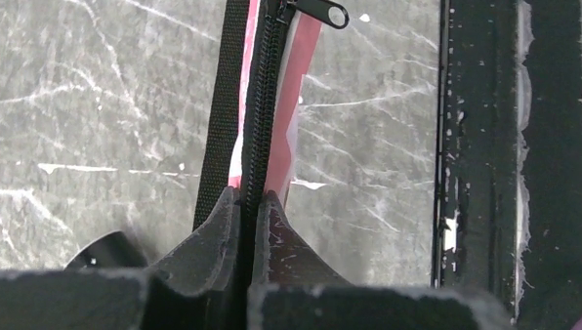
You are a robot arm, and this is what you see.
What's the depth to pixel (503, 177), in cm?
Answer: Roughly 39.4 centimetres
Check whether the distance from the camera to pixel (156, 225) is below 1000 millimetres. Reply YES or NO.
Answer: YES
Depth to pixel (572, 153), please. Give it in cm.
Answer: Roughly 38.5 centimetres
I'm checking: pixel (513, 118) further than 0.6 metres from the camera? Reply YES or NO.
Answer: NO
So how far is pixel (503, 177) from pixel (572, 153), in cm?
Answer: Roughly 6.2 centimetres
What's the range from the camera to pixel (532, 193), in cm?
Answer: Roughly 38.8 centimetres
